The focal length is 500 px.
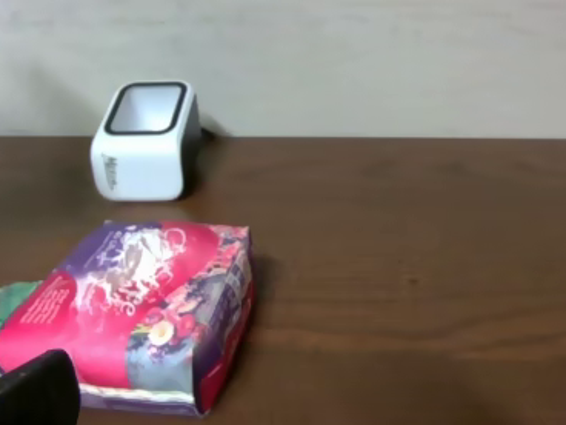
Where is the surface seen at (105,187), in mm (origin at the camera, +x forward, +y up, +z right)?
(495, 25, -170)

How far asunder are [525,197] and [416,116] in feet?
0.56

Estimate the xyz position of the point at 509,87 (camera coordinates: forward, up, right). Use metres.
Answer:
(0.539, 0.140, 0.255)

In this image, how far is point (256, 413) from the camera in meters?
0.28

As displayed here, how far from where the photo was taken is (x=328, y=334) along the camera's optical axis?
1.084ft

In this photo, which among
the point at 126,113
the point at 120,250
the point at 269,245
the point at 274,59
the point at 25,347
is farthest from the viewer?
the point at 274,59

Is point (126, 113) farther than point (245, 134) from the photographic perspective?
No

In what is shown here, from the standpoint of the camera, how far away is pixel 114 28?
584 millimetres

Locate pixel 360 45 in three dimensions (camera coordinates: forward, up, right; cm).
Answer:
(54.5, 18.4, 8.7)

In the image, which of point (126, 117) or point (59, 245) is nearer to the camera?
point (59, 245)

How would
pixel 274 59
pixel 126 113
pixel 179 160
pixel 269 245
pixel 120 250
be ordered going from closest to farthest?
pixel 120 250 → pixel 269 245 → pixel 179 160 → pixel 126 113 → pixel 274 59

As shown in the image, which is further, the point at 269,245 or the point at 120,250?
the point at 269,245

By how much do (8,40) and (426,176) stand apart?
1.688 feet

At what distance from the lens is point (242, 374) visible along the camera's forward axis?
308 mm

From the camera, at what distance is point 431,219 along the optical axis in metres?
0.44

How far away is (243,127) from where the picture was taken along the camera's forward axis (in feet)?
2.04

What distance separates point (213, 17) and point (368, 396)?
44.0 cm

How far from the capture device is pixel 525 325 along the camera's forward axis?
12.59 inches

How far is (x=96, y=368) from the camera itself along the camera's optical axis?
0.26 meters

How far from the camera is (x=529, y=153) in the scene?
1.757 feet

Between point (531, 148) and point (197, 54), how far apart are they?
0.40 m

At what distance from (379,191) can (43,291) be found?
0.31 m

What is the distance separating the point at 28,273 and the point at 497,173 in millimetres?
443
